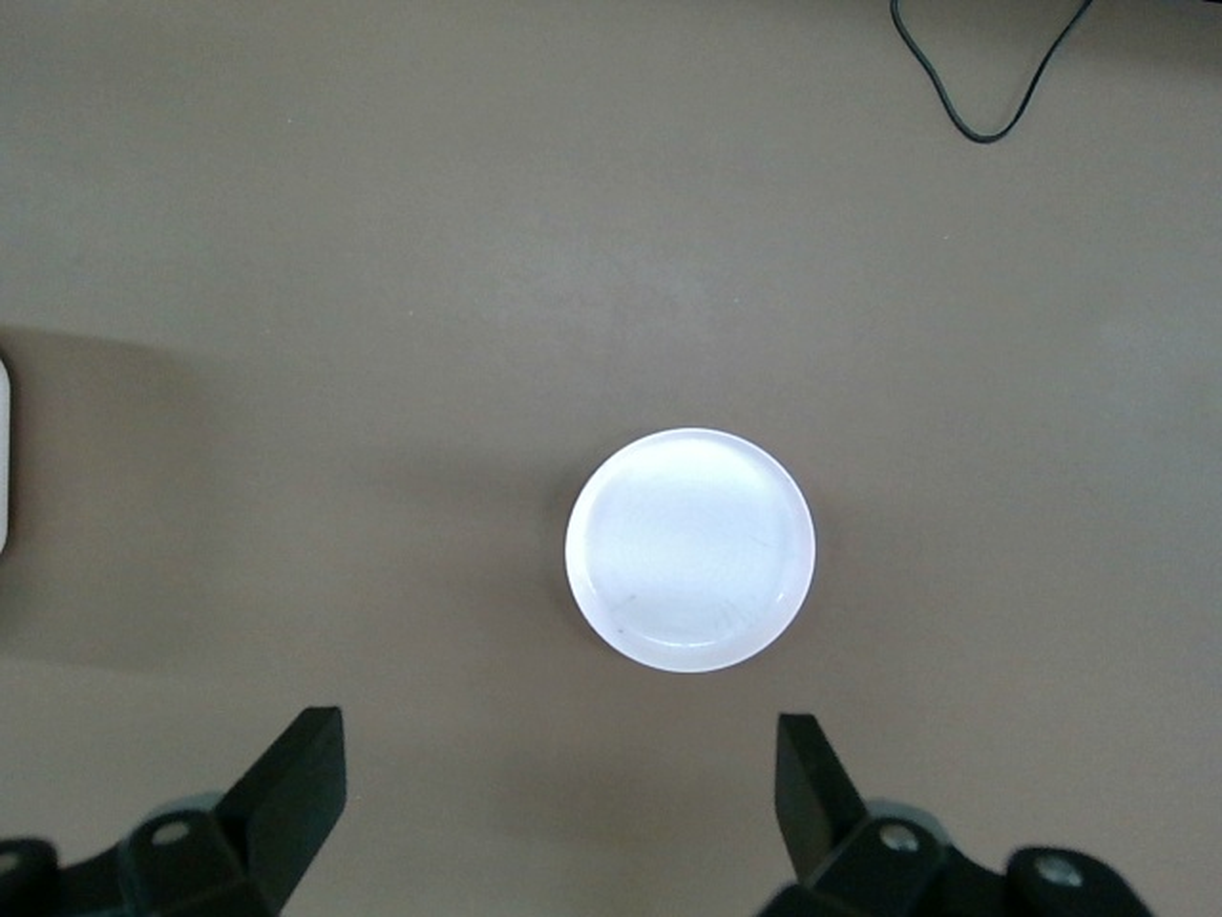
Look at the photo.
depth to the plate at (690, 545) = 56.4 cm.
the plate at (690, 545) span across = 18.5 cm.
